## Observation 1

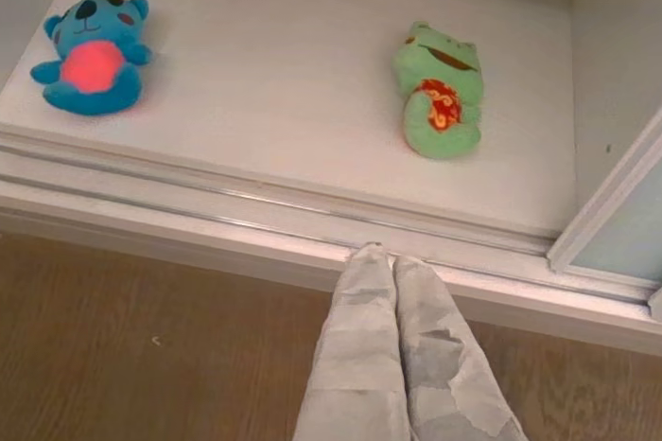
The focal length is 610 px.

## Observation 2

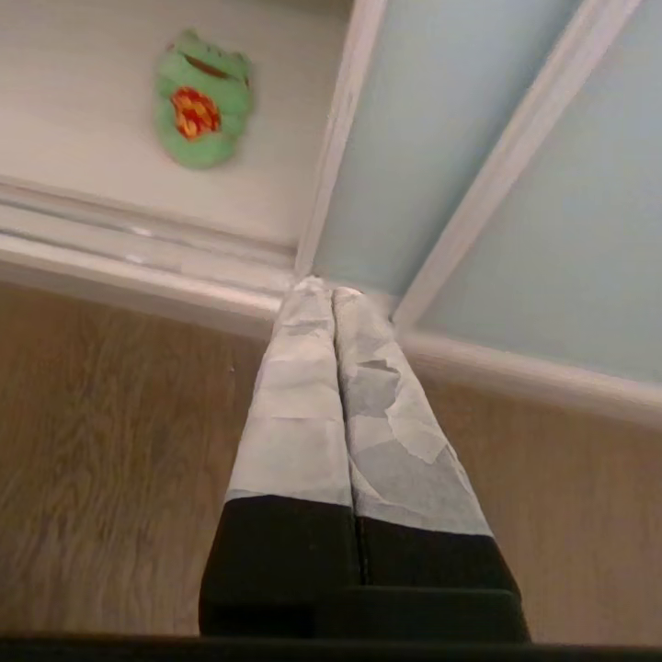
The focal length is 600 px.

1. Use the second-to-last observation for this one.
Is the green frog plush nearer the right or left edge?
right
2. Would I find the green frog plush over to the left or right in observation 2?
left
